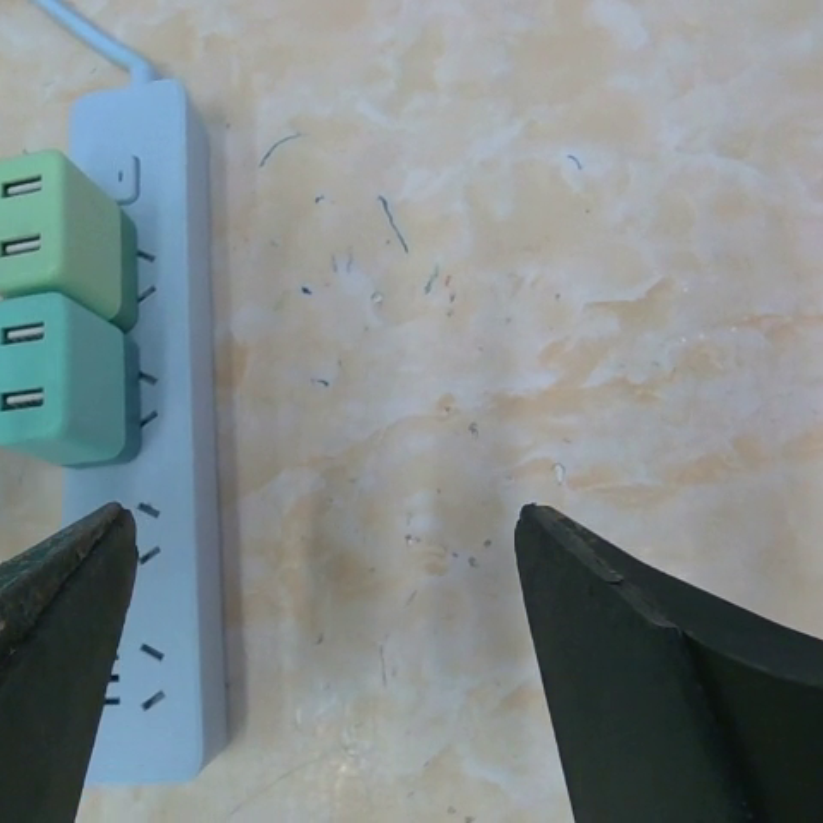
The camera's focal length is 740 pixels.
Which image half, right or left, should the arm drop a lid in so it is on the other side from the light green plug located at (59, 235)?
Answer: Right.
Would you disagree or agree that, from the camera's view, the power strip is not on the gripper's left?
Answer: Disagree.
Cropping away the upper part of the picture bit by bit, which of the power strip or the teal two-port plug located at (59, 359) is the last to remain?
Answer: The teal two-port plug.
